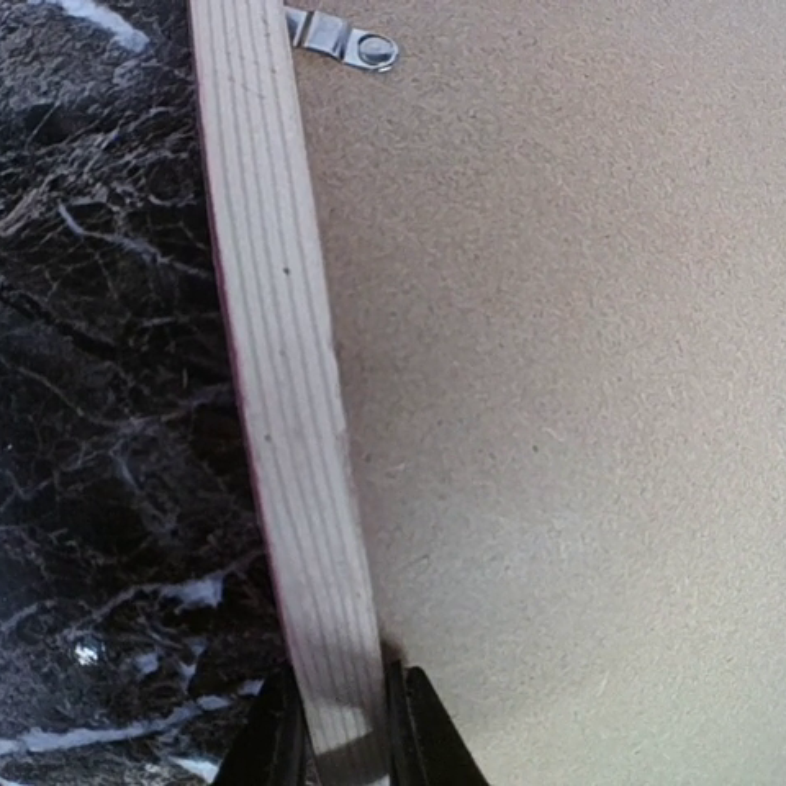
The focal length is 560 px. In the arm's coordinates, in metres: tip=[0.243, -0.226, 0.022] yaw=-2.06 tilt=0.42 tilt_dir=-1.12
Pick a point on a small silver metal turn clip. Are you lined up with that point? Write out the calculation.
Small silver metal turn clip: at (325, 33)
Going straight down, the gripper lands at: (337, 672)
Error right in the image: about 0.000 m
Error up in the image: about 0.120 m
Image right, in the arm's axes = (cos(yaw), sin(yaw)) = (cos(-2.06), sin(-2.06)) = (-0.470, -0.883)
Image up, in the arm's axes = (-sin(yaw), cos(yaw)) = (0.883, -0.470)
Move = error right * image right + error up * image up = 0.000 * (-0.470, -0.883) + 0.120 * (0.883, -0.470) = (0.106, -0.056) m
Target = tip + move = (0.243, -0.226) + (0.106, -0.056) = (0.349, -0.282) m
Length of the move = sqrt(0.106^2 + (-0.056)^2) = 0.120 m
Lined up (within 0.02 m)? 0.120 >= 0.02, so no
